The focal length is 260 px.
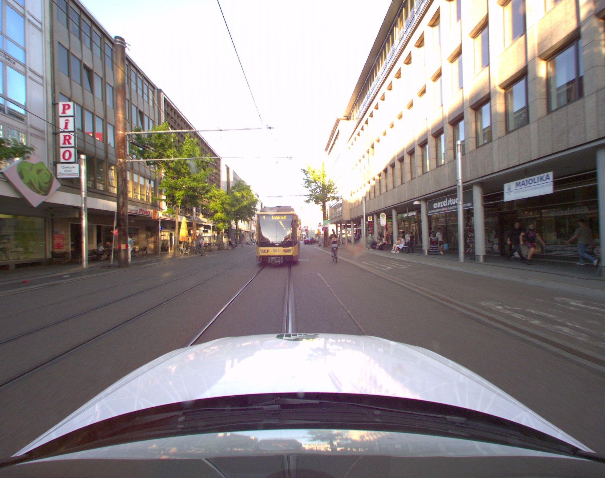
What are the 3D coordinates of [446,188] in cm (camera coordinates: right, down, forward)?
(811, -284, 1491)

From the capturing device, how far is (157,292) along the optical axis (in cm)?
784

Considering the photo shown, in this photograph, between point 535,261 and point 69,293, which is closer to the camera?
point 69,293

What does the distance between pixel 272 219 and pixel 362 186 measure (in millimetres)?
20394

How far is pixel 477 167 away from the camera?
1228cm

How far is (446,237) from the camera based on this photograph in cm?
2162

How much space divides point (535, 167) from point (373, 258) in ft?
31.8

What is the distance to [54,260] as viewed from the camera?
48.4 feet

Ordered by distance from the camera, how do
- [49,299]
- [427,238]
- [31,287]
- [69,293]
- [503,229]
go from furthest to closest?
1. [427,238]
2. [503,229]
3. [31,287]
4. [69,293]
5. [49,299]

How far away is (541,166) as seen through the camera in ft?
33.4

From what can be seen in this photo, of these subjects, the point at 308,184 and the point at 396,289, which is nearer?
the point at 396,289

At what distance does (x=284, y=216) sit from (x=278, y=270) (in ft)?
10.5

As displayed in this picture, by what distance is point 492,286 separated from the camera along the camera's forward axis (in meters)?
7.57

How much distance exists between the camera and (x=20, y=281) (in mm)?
9628

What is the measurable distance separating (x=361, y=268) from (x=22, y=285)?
13578 mm

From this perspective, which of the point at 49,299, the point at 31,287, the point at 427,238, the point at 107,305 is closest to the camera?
the point at 107,305

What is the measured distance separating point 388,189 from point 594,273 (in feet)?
51.7

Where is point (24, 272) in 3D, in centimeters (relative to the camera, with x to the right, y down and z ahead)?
(-1348, 158, 1211)

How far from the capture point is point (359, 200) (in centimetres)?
3314

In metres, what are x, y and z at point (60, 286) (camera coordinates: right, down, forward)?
(-8.25, 1.61, 8.56)

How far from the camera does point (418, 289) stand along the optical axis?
7827 millimetres

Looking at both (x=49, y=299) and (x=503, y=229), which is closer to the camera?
(x=49, y=299)

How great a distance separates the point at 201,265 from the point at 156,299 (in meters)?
8.73
